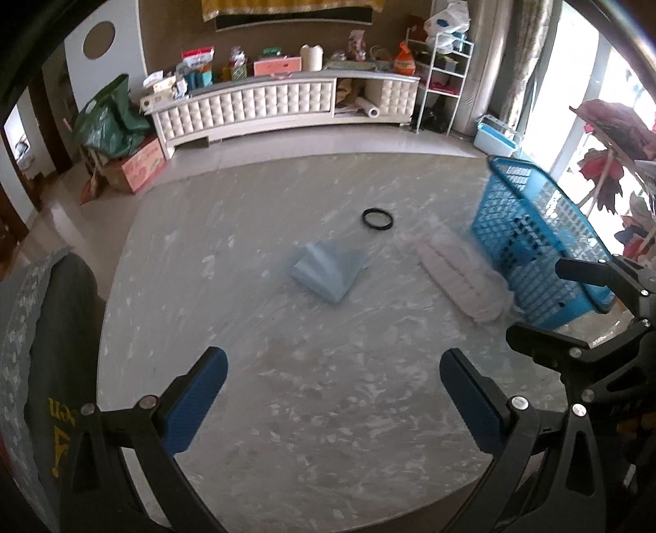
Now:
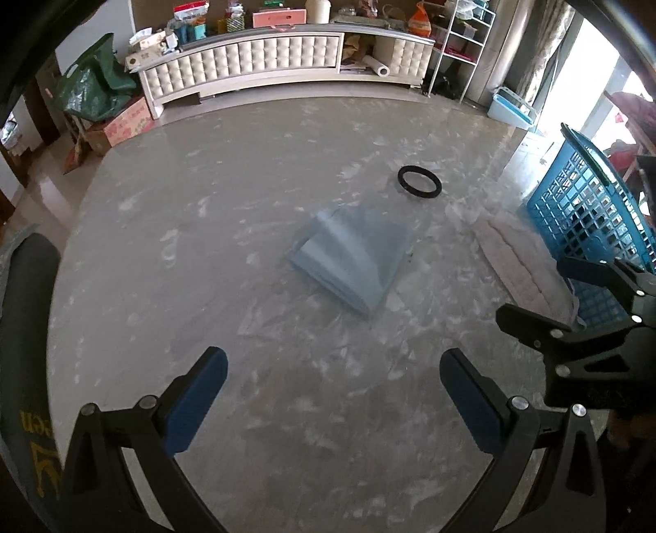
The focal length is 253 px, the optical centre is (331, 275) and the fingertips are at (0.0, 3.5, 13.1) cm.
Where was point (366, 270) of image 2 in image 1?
[335, 277]
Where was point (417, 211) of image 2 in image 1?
[373, 240]
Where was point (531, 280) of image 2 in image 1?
[463, 280]
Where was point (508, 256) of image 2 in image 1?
[441, 264]
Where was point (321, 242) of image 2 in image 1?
[306, 262]
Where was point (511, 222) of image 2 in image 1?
[445, 240]
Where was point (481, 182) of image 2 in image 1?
[430, 213]
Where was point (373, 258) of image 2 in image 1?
[340, 270]
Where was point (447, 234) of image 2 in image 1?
[395, 254]
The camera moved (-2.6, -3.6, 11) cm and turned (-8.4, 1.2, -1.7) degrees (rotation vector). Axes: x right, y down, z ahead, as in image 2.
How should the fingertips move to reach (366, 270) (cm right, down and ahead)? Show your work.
Match in image 1: (335, 277)
Lens distortion: small
Without the rotation = (335, 277) rotated by (8.4, -1.2, 1.7) degrees = (330, 240)
Shift in x = 330 − 366 = -36 px
Pixels from centre = 330 − 331 = -1 px
Depth = (focal length × move right − pixels from centre × move ahead) / shift = (253 × (-2.6) − (-1) × 11) / (-36) = (-657.8 − (-11)) / (-36) = -646.8 / (-36) = 18.0 cm
Right of the camera = (x − centre x) × depth / focal length = (366 − 331) × 18.0 / 253 = 2.5 cm
Down from the camera = (y − centre y) × depth / focal length = (270 − 275) × 18.0 / 253 = -0.4 cm
Offset = (right, down, depth) − fingertips = (2.5, -0.4, 18.0) − (0.0, 3.5, 13.1) = (2.5, -3.9, 4.9) cm
If I closed now, would that point be between the fingertips? no
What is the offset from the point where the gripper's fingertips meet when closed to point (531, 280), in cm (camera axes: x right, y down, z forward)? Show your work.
Match in image 1: (463, 280)
Lens distortion: too large to triangulate
Estimated depth ≈ 17.9 cm
Right of the camera ≈ 18.6 cm
Down from the camera ≈ 0.5 cm
Offset = (right, down, depth) − fingertips = (18.6, 0.5, 17.9) − (0.0, 3.5, 13.1) = (18.6, -3.0, 4.8) cm
If I closed now, would that point be between the fingertips? no
